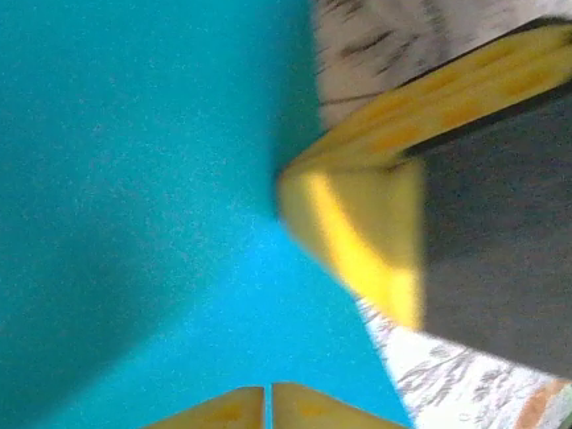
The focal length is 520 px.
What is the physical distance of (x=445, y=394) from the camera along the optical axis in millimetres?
212

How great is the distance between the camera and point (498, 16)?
154 mm

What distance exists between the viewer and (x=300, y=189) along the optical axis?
10.7cm

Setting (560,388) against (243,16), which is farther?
(560,388)

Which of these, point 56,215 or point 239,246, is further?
point 239,246

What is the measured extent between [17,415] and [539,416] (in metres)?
0.310

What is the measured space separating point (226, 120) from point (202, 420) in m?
0.056

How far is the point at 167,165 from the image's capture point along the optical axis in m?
0.097

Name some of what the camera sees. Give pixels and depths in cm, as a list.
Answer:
- turquoise paper [70, 169]: 8.5 cm

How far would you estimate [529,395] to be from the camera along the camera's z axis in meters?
0.287

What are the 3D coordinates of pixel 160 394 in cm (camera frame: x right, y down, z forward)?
(-2.8, 4.0, 11.2)

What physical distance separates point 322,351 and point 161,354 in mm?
54

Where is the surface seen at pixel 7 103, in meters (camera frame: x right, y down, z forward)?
(-0.042, -0.017, 0.076)

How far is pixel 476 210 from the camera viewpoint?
0.085 m

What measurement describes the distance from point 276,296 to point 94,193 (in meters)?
0.055

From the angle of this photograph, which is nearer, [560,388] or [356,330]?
[356,330]

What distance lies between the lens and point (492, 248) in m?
0.087

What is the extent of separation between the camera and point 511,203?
0.272ft
